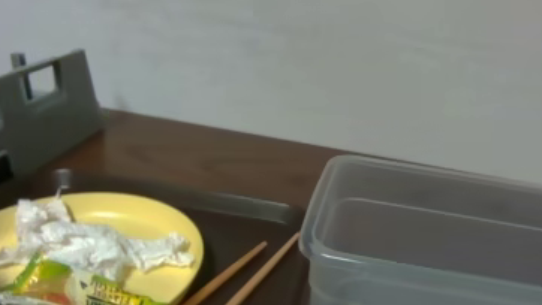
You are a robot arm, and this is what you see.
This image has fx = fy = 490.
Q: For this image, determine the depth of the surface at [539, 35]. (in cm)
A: 51.2
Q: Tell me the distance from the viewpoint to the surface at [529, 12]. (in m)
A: 0.507
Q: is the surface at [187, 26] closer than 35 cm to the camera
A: nope
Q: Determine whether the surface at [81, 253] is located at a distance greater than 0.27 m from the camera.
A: yep
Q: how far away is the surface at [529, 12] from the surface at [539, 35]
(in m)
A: 0.028
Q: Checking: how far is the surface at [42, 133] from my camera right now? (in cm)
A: 55.0
